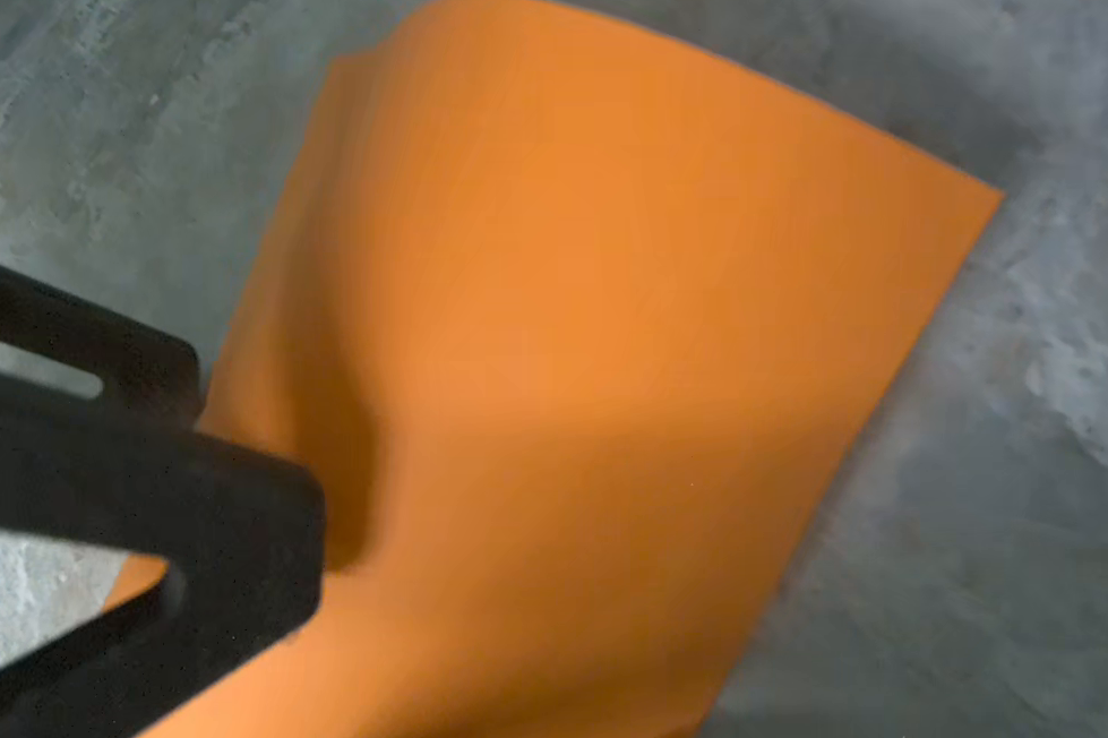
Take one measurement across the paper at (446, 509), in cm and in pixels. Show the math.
Actual size ~ 8.7 cm
Opposite edges: (207, 408), (748, 638)
Size in pixels = sqrt((748 - 207)**2 + (638 - 408)**2) = 588 px
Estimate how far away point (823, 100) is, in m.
0.097
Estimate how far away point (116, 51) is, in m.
0.157
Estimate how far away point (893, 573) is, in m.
0.088
